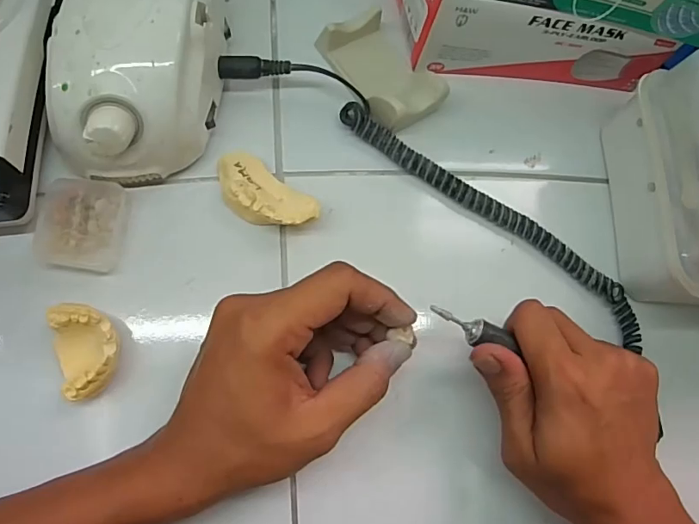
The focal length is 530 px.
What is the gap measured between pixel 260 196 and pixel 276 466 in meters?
0.158

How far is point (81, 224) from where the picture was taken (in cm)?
29.9

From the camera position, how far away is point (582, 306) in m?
0.334

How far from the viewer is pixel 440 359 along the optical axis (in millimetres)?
322

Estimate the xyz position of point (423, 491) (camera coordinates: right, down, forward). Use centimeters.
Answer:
(4.8, 13.7, 29.7)

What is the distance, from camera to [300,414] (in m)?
0.235

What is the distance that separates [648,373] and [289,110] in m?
0.278

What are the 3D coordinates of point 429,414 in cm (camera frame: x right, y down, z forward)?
(5.0, 9.1, 31.0)

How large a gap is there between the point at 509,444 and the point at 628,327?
13.4 cm

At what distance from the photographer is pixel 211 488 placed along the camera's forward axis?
0.760ft

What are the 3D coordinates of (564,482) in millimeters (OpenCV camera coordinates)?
(115, 111, 243)

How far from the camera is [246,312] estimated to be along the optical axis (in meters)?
0.231

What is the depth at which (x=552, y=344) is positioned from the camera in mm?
263

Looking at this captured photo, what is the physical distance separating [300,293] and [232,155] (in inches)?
4.86

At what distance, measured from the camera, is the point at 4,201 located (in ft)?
0.844

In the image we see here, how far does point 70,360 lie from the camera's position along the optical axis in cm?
28.0
